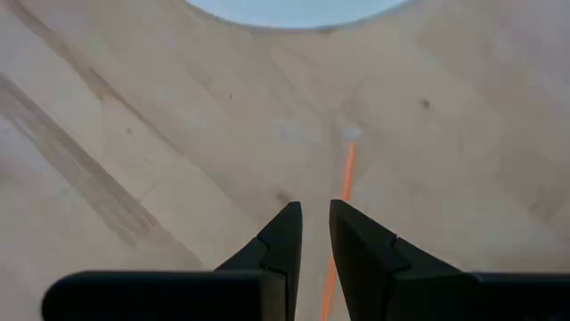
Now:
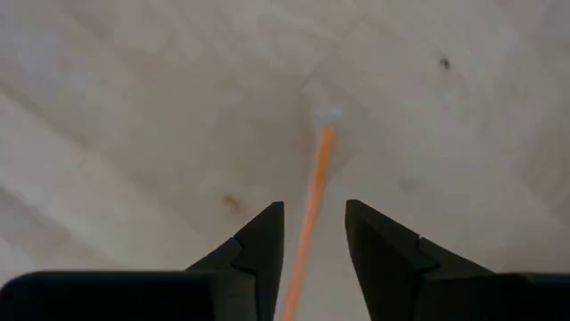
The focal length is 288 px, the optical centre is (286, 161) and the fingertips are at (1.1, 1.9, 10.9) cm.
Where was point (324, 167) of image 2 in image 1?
[350, 172]
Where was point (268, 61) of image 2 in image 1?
[311, 99]
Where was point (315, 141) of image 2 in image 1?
[343, 153]
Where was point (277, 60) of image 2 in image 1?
[317, 99]
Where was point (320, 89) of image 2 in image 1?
[346, 118]
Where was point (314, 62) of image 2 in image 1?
[341, 101]
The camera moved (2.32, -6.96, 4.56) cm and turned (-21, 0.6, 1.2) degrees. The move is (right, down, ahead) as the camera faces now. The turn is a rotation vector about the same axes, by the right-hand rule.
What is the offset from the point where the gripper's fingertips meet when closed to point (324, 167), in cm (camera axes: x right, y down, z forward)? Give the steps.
Same point in image 1: (350, 172)
Lens distortion: small
Corrected for the turn = (350, 172) rotated by (21, -0.6, -1.2) degrees = (349, 62)
Disparity in y = 62 − 167 = -105 px
Pixels from centre = 62 − 161 = -99 px
Depth = (focal length × move down − pixels from centre × move ahead) / disparity = (288 × (-6.96) − (-99) × 4.56) / (-105) = (-2004.48 − (-451.44)) / (-105) = -1553.04 / (-105) = 14.8 cm
Right of the camera = (x − centre x) × depth / focal length = (324 − 286) × 14.8 / 288 = 2.0 cm
Down from the camera = (y − centre y) × depth / focal length = (167 − 161) × 14.8 / 288 = 0.3 cm
From the fingertips = (right, down, depth) − fingertips = (2.0, 0.3, 14.8) − (1.1, 1.9, 10.9) = (0.9, -1.6, 3.9) cm
Is that point where the fingertips would close? no
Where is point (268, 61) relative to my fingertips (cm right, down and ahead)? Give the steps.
Same point in image 1: (311, 99)
Lens distortion: small
Corrected for the turn = (311, 99) rotated by (21, -0.6, -1.2) degrees = (309, -28)
Disparity in y = -28 − 61 = -89 px
Pixels from centre = -28 − 161 = -189 px
Depth = (focal length × move down − pixels from centre × move ahead) / disparity = (288 × (-6.96) − (-189) × 4.56) / (-89) = (-2004.48 − (-861.84)) / (-89) = -1142.64 / (-89) = 12.8 cm
Right of the camera = (x − centre x) × depth / focal length = (268 − 286) × 12.8 / 288 = -0.8 cm
Down from the camera = (y − centre y) × depth / focal length = (61 − 161) × 12.8 / 288 = -4.4 cm
From the fingertips = (right, down, depth) − fingertips = (-0.8, -4.4, 12.8) − (1.1, 1.9, 10.9) = (-1.9, -6.3, 1.9) cm
Is that point where the fingertips would close? no
